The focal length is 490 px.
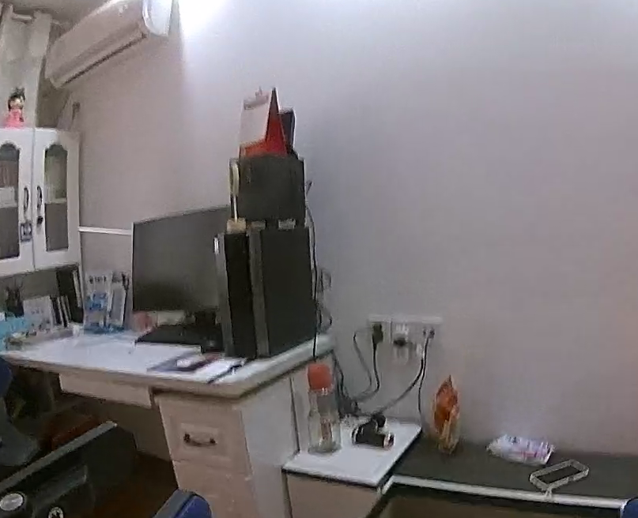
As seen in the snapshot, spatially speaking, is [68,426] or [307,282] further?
[68,426]

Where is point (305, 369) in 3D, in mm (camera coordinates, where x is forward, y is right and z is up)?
(1458, -44, -331)

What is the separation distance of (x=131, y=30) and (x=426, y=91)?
138.2 centimetres

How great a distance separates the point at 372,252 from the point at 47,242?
65.31 inches

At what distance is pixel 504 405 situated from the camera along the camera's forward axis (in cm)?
136.1

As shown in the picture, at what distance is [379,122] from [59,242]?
1.691m

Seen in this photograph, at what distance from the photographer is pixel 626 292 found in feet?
3.857

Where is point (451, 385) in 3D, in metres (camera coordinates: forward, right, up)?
(1.398, 0.399, -0.380)

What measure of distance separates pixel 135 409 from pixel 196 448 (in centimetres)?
115.0

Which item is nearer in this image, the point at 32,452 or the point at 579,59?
the point at 579,59

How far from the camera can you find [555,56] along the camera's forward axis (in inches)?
48.95

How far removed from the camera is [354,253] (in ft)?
5.190

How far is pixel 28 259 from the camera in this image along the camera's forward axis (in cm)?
207.8

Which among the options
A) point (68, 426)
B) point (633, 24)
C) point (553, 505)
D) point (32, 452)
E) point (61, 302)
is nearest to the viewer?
point (553, 505)

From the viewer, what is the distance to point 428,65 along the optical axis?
1434 millimetres

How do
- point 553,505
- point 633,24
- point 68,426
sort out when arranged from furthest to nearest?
point 68,426
point 633,24
point 553,505

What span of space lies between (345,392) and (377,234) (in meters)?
0.542

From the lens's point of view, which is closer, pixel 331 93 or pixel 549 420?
pixel 549 420

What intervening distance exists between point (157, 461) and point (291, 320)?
4.484 feet

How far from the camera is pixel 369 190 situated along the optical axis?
1.546 metres

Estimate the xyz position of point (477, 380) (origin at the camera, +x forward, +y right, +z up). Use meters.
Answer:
(1.400, 0.483, -0.366)

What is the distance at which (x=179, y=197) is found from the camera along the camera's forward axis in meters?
1.959

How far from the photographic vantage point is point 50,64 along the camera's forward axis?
7.386 ft
